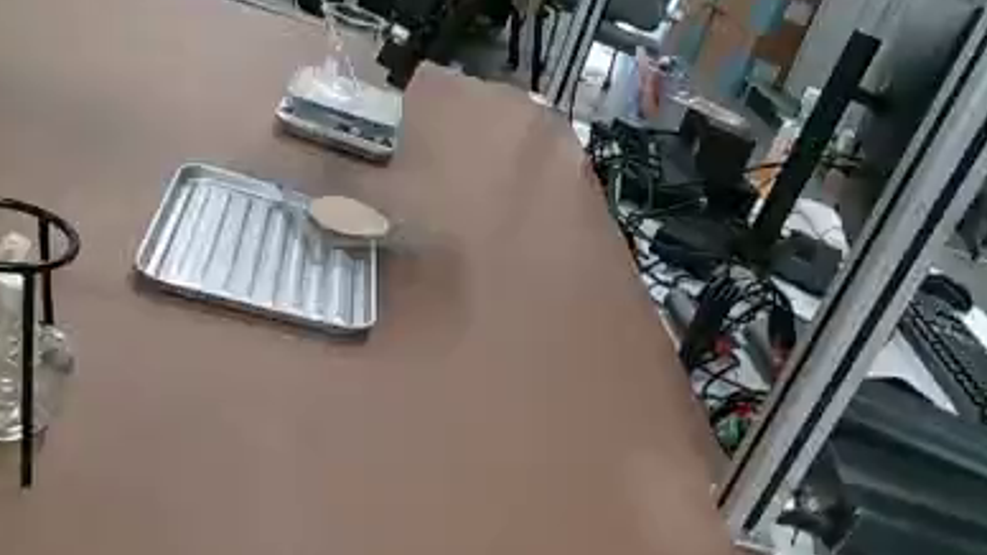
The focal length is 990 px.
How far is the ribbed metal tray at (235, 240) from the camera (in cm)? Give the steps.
Actual span ≈ 20.2 cm
Edges: (152, 218), (375, 280)
Span in pixels = √((375 - 152)² + (280 - 218)²) = 231 px
Depth = focal length × actual span / span in pixels = 990 × 20.2 / 231 = 86.6 cm
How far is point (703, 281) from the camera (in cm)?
126.6
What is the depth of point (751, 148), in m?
1.549
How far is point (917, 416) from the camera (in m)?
0.962
